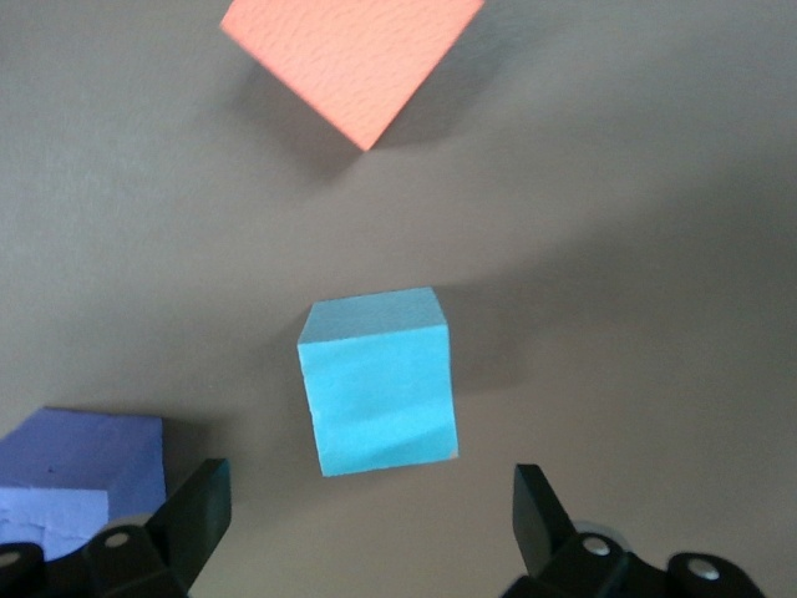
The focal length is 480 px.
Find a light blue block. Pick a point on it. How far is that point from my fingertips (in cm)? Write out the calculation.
Where the fingertips would meet: pixel (372, 486), depth ~ 16.4 cm
Light blue block: pixel (375, 358), depth ~ 18.6 cm
Ahead = object depth - fingertip depth = 18.6 - 16.4 = 2.2 cm
Right of the fingertips ~ 0.0 cm
Down from the fingertips ~ -4.2 cm
Total distance = sqrt(ahead**2 + right**2 + down**2) = sqrt(2.2**2 + 0.0**2 + (-4.2)**2) = 4.7 cm
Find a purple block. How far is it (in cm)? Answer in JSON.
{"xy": [79, 472], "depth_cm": 20.6}
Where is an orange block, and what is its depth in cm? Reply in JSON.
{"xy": [355, 56], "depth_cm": 15.0}
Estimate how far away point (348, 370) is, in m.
0.186
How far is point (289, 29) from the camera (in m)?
0.146
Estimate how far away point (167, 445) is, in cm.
25.7
